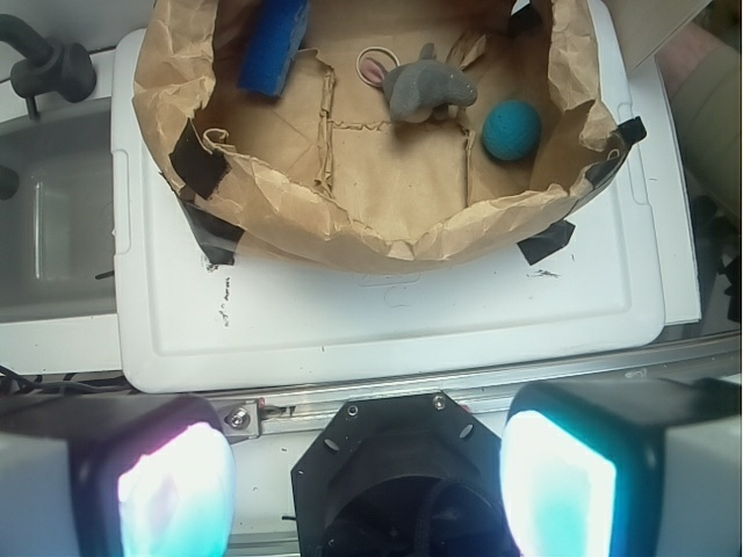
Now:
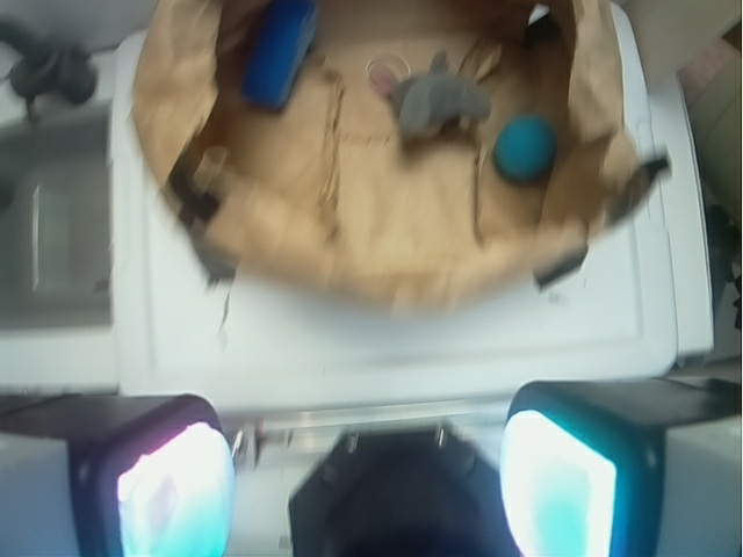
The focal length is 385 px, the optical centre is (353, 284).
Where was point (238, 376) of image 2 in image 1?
[240, 356]
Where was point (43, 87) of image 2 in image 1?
[44, 86]
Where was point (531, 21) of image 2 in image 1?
[513, 12]
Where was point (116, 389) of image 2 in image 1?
[120, 372]
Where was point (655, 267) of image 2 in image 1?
[639, 242]
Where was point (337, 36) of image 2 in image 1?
[329, 29]
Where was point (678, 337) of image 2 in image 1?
[665, 307]
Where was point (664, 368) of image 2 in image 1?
[653, 338]
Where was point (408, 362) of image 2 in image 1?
[404, 338]
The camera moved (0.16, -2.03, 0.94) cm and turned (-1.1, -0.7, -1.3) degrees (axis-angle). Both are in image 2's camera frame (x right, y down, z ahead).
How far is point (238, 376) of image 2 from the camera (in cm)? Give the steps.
Match in image 1: (240, 356)
Lens distortion: small
With the camera's turn undone = (240, 356) rotated by (1.1, 0.7, 1.3) degrees = (244, 346)
Parallax in y = 346 - 376 = -30 px
Pixels from centre = 346 - 284 = 62 px
Depth = (focal length · move down - pixels from centre · move ahead) / parallax = (385 · (-2.03) - 62 · 0.94) / (-30) = (-781.55 - 58.28) / (-30) = -839.83 / (-30) = 28.0 cm
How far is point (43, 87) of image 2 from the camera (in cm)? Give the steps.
Match in image 1: (44, 86)
Lens distortion: too large to triangulate
Depth ≈ 28.0 cm
